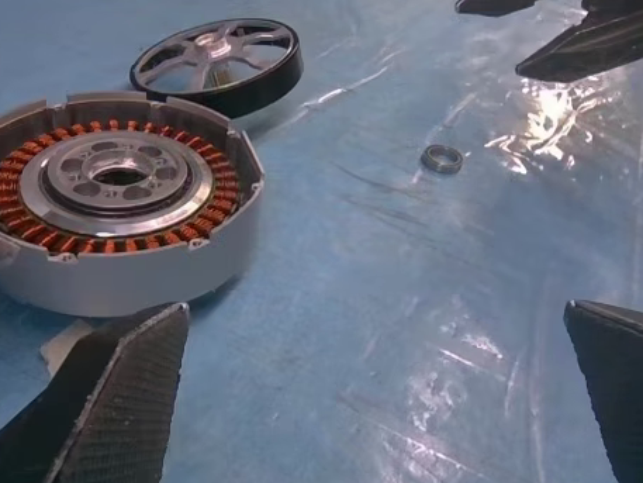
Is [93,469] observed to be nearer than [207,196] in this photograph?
Yes

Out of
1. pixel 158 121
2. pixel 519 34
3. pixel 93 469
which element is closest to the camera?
pixel 93 469

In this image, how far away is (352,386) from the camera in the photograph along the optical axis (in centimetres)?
16.7

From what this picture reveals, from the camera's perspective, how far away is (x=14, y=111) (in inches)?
7.32

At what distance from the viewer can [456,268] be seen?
0.22m

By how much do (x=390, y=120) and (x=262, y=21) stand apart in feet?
0.28

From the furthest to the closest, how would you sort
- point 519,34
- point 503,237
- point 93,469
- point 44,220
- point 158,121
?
point 519,34 > point 503,237 > point 158,121 > point 44,220 > point 93,469

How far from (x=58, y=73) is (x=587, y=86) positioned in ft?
1.12

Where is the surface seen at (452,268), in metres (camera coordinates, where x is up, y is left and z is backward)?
(-0.011, -0.052, -0.217)

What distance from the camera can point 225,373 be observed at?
0.16m

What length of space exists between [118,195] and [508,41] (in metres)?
0.37

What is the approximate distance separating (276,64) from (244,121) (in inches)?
1.40

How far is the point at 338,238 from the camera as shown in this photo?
0.22 meters

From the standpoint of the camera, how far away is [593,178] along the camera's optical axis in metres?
0.29

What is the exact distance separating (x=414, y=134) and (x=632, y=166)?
5.00 inches

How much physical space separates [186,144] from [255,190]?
0.130 feet

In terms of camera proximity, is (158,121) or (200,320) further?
(158,121)

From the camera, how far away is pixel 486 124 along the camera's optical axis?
320mm

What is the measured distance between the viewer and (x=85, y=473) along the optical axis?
0.201 ft

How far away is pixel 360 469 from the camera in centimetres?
14.7

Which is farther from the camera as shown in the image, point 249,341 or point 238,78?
point 238,78

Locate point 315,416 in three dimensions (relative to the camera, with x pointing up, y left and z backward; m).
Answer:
(-0.051, 0.001, -0.157)

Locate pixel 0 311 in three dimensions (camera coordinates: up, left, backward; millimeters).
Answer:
(-22, 100, -170)
